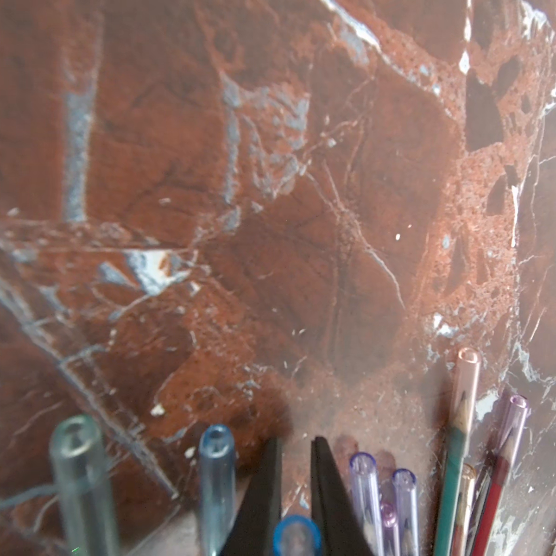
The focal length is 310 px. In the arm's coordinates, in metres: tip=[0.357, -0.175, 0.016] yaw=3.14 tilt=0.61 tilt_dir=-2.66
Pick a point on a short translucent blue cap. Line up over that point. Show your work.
Short translucent blue cap: at (297, 535)
Spot straight below the gripper: (287, 444)
Gap right in the picture ≈ -0.013 m, after correcting for the viewing angle (in raw pixels, the point is right of the landing spot)
Gap up in the picture ≈ 0.002 m
Picture right, in the arm's axes = (cos(yaw), sin(yaw)) = (cos(3.14), sin(3.14)) = (-1.000, 0.002)
Picture up, in the arm's axes = (-sin(yaw), cos(yaw)) = (-0.002, -1.000)
Move = gap right · picture right + gap up · picture up = -0.013 · (-1.000, 0.002) + 0.002 · (-0.002, -1.000) = (0.013, -0.002) m
Goal = tip + move = (0.357, -0.175) + (0.013, -0.002) = (0.370, -0.177) m
Distance to move = √(0.013² + (-0.002)²) = 0.013 m
Lined up before moving (within 0.02 m)? 0.013 < 0.02, so yes
